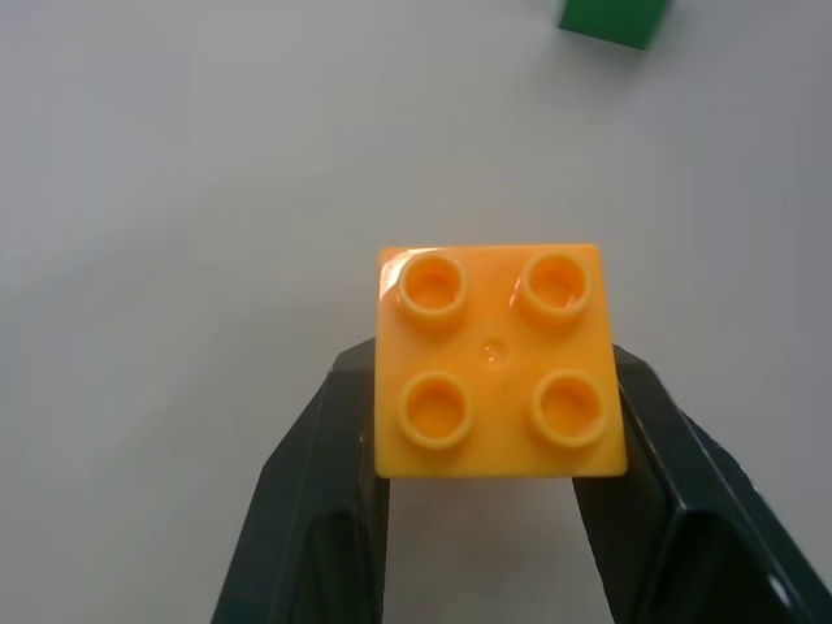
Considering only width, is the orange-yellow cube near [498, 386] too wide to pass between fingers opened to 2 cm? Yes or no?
Yes.
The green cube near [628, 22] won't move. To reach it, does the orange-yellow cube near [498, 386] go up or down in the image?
Up.
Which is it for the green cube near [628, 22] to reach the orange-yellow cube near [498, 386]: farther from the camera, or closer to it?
Closer.
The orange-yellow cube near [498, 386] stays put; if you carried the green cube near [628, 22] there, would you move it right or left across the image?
Left.
